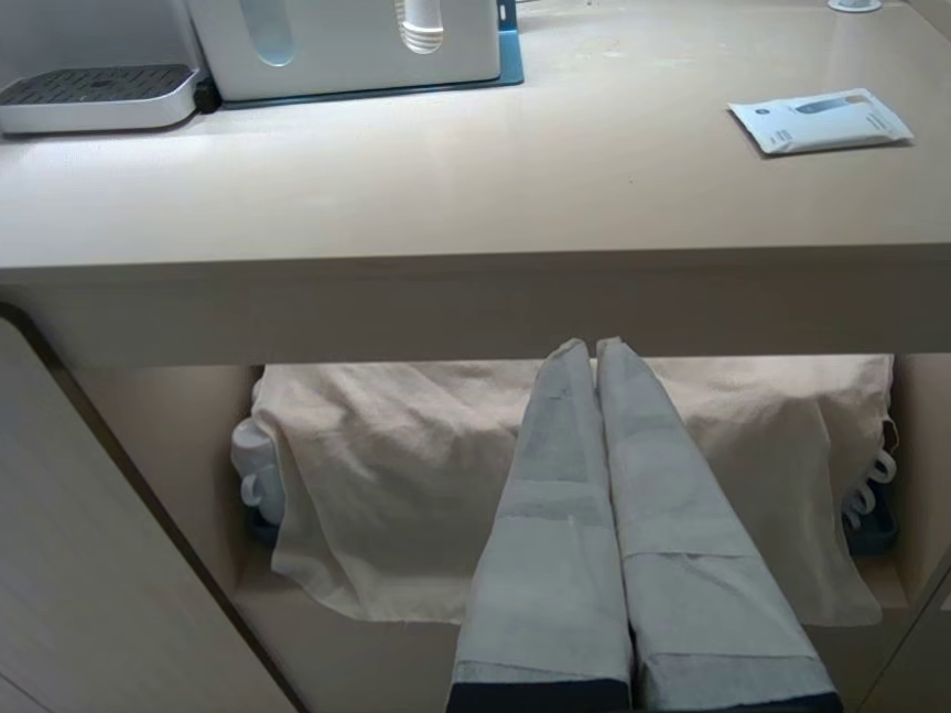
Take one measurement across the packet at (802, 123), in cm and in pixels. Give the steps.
Actual size ≈ 12.0 cm
Edge pixels: (747, 129), (894, 114)
Size in pixels = √((894 − 747)² + (129 − 114)²) = 148 px
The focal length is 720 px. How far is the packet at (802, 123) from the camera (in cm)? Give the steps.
Depth = focal length × actual size ÷ size in pixels = 720 × 12.0 ÷ 148 = 58.4 cm
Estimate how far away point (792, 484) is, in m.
0.77
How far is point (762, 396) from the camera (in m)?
0.76
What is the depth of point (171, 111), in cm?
66.0
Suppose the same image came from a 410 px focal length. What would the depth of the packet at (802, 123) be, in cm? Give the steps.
Depth = focal length × actual size ÷ size in pixels = 410 × 12.0 ÷ 148 = 33.2 cm
